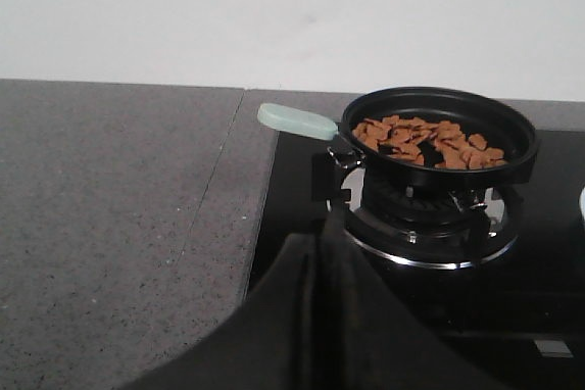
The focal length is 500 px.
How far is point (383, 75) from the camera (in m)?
0.704
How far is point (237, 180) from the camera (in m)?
0.512
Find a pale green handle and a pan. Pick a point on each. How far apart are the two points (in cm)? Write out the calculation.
Pale green handle: pixel (280, 117), depth ≈ 37.1 cm
Pan: pixel (504, 128), depth ≈ 46.6 cm
Gap in the image plane ≈ 20.0 cm
Depth gap = 46.6 - 37.1 = 9.5 cm
Straight-line distance = √(gap in the image plane² + depth gap²) = √(20.0² + 9.5²) = 22.1 cm
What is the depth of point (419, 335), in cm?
7.6
